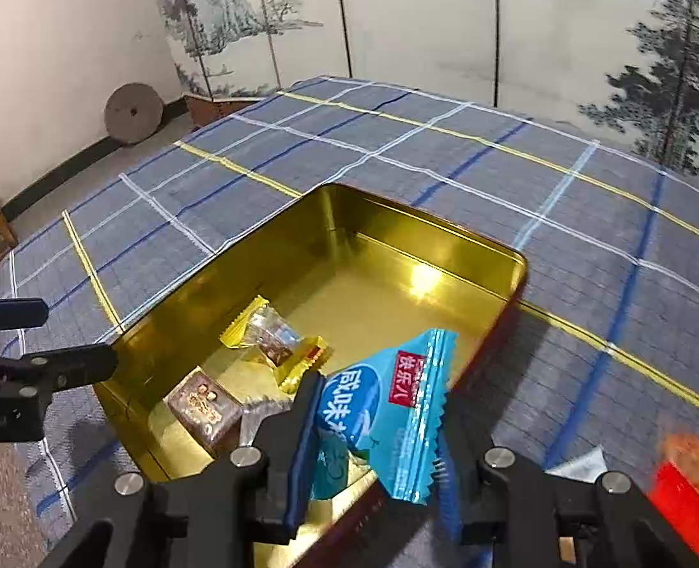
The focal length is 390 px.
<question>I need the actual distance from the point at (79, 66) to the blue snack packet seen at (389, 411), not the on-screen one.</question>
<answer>313.7 cm</answer>
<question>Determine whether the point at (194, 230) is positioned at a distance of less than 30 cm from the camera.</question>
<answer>Nope.</answer>
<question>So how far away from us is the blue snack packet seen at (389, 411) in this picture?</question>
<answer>That's 9.5 cm.</answer>
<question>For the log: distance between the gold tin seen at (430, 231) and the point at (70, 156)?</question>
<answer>The distance is about 310.5 cm.</answer>
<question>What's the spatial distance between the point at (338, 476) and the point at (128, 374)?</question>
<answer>~19.4 cm</answer>
